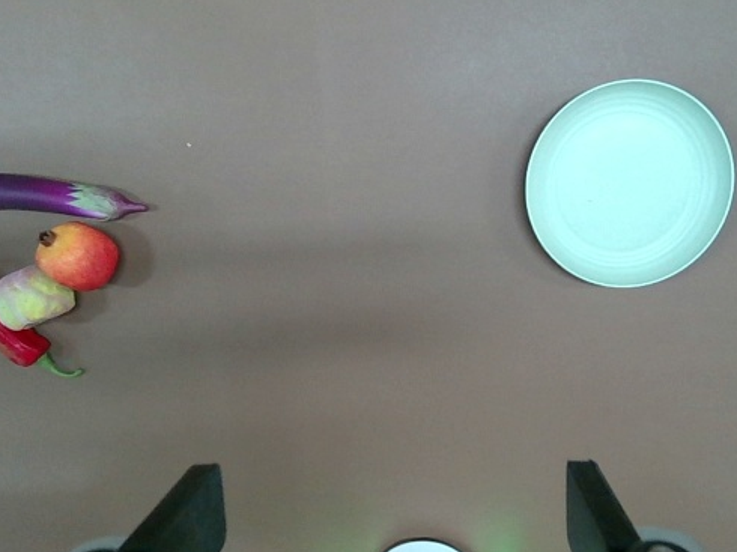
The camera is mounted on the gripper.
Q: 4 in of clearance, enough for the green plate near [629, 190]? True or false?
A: false
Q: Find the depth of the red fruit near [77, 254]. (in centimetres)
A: The red fruit near [77, 254] lies at roughly 63.0 cm from the camera.
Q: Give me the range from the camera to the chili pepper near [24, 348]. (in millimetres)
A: Along the camera's viewing axis, the chili pepper near [24, 348] is 683 mm out.
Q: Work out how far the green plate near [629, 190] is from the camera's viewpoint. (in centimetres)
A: In camera coordinates, the green plate near [629, 190] has a depth of 64.3 cm.
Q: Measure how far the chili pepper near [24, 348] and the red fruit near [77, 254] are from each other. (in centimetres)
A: The distance from the chili pepper near [24, 348] to the red fruit near [77, 254] is 15.5 cm.
